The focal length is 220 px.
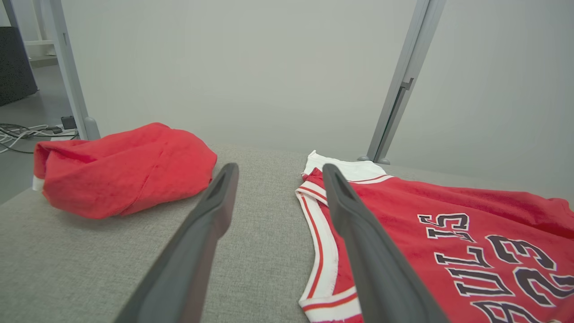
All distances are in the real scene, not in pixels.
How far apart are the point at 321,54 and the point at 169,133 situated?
47.7cm

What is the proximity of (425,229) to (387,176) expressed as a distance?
118 mm

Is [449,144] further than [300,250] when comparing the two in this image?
Yes

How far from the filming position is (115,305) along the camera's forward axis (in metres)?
0.162

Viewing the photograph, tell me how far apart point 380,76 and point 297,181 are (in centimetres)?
46.3

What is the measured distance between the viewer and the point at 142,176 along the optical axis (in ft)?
0.749

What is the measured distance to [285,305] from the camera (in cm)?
17.7

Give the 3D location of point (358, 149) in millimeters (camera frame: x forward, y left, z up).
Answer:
(732, -239, 20)

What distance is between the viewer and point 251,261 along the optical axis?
8.14 inches

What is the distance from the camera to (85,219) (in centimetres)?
23.1

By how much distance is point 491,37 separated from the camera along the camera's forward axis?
1.804ft

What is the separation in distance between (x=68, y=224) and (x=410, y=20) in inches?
30.23

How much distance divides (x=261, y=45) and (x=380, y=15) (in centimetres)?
32.2

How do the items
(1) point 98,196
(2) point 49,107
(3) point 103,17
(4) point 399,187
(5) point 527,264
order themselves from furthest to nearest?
(2) point 49,107
(3) point 103,17
(4) point 399,187
(5) point 527,264
(1) point 98,196

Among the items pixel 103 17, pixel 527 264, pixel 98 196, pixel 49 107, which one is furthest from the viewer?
pixel 49 107

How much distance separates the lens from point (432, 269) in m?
0.213

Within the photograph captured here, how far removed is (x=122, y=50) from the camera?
0.644 m

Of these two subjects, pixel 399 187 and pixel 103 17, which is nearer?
pixel 399 187

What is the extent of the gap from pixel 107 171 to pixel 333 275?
23.7 cm

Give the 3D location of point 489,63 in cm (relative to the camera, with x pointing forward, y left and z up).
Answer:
(57.9, -55.7, 25.3)

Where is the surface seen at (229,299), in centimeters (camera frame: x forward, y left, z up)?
(17.7, 4.7, -11.9)

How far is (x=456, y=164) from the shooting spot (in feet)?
2.396

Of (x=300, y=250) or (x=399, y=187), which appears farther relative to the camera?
(x=399, y=187)
